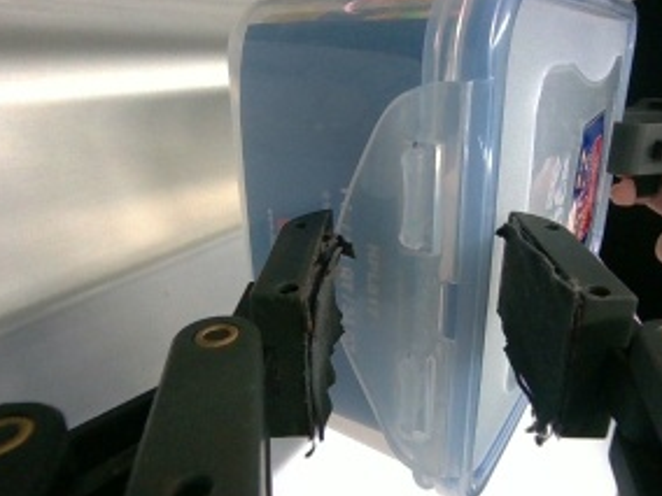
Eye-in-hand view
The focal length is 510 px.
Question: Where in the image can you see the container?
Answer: (346, 98)

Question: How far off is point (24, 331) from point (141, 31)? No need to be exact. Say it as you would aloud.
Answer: One hundred thirty-one millimetres.

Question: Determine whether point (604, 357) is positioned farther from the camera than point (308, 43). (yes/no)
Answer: No.

